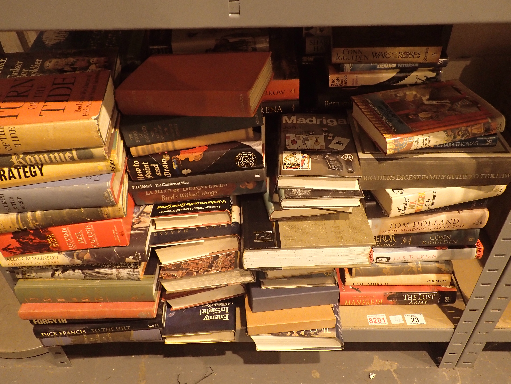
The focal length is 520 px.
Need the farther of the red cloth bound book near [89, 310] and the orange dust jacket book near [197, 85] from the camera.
red cloth bound book
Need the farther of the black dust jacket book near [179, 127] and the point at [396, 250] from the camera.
point at [396, 250]
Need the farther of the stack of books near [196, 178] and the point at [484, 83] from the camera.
point at [484, 83]
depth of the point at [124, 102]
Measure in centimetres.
75.7
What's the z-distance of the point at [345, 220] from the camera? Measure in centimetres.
86.5
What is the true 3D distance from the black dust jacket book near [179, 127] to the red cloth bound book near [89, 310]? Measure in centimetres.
36.1
